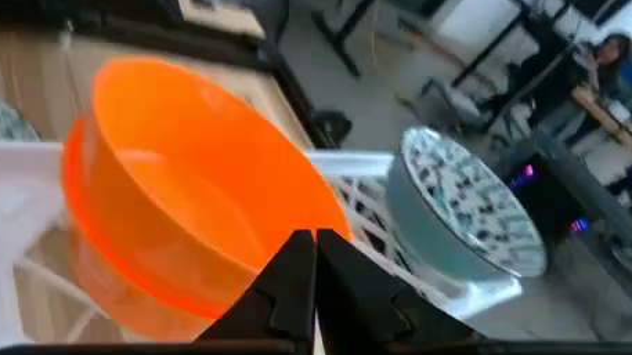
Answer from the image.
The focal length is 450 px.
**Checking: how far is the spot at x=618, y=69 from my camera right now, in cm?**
315.2 centimeters

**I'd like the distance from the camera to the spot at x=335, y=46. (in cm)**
368.1 centimeters

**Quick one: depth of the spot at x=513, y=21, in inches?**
143.9 inches

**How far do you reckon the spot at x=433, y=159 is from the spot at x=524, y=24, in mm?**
3670 millimeters

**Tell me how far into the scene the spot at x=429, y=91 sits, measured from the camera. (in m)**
4.063 meters

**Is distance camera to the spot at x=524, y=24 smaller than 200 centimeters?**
no

